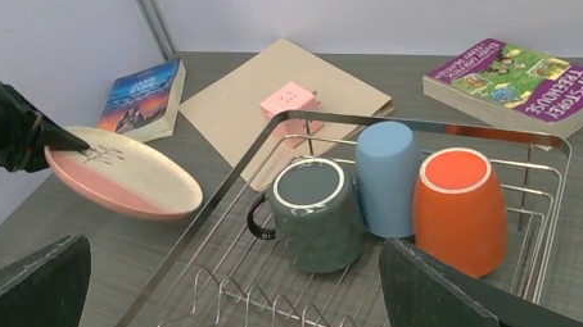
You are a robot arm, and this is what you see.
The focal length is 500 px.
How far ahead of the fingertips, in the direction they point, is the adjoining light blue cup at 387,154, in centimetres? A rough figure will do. 24 centimetres
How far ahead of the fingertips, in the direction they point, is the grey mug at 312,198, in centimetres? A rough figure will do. 22 centimetres
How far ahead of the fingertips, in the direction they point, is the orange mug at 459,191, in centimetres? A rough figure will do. 18 centimetres
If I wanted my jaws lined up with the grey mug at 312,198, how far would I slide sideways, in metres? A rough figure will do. 0.07 metres to the right
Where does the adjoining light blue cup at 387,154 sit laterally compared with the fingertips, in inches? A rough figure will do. 5 inches to the right
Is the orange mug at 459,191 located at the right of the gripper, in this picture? yes
